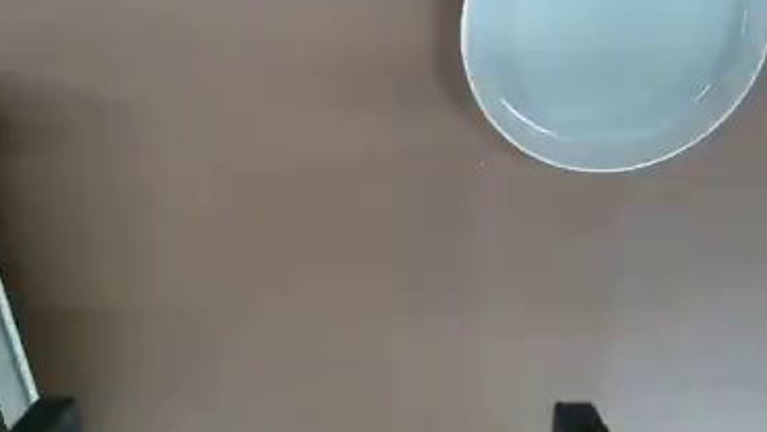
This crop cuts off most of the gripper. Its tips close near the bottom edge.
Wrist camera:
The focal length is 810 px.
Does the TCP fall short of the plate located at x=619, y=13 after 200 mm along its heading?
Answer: yes
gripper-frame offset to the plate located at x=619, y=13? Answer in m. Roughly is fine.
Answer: right 0.16 m, then up 0.09 m, then forward 0.34 m
